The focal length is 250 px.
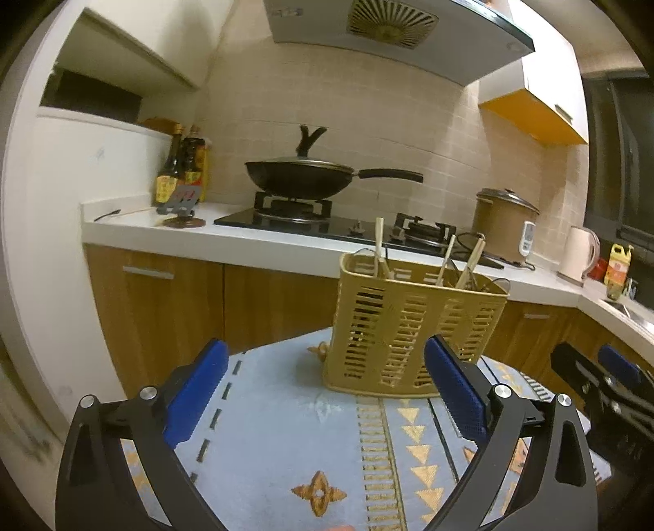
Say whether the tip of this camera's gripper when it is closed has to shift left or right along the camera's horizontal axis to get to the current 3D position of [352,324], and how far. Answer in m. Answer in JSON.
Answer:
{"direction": "right", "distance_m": 0.025}

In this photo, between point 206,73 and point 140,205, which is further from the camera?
point 206,73

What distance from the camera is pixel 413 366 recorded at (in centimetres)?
24.7

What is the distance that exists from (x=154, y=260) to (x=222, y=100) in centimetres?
78.9

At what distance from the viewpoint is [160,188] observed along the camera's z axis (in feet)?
2.03

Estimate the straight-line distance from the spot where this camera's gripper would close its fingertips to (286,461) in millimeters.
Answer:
142

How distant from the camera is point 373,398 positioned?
0.846 feet

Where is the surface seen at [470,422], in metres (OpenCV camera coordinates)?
(0.048, 0.051, 0.062)

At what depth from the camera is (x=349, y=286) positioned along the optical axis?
22.3cm

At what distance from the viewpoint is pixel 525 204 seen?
651mm

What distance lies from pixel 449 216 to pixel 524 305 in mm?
607

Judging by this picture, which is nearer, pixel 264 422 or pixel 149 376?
pixel 264 422

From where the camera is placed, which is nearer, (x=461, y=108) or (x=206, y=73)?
(x=206, y=73)

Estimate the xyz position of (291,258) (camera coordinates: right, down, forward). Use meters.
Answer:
(-0.059, -0.021, 0.421)

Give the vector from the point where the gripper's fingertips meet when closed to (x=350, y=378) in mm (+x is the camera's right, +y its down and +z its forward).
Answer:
(26, 84, 130)

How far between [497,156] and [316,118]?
2.874ft

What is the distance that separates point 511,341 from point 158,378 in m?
0.98

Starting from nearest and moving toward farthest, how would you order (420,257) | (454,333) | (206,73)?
1. (454,333)
2. (420,257)
3. (206,73)

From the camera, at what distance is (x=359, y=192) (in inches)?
38.12

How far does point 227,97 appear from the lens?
79.6cm

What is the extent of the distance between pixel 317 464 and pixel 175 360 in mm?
485

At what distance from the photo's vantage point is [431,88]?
2.697 feet

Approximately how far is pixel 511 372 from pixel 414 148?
3.006 ft

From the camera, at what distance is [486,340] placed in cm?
23.6

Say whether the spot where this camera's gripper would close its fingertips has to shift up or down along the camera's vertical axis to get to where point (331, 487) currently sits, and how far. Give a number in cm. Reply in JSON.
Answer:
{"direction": "down", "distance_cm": 14.4}

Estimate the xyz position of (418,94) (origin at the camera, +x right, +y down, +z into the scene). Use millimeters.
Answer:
(393, -756, 834)

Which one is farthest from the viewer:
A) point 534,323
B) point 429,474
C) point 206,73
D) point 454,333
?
point 206,73
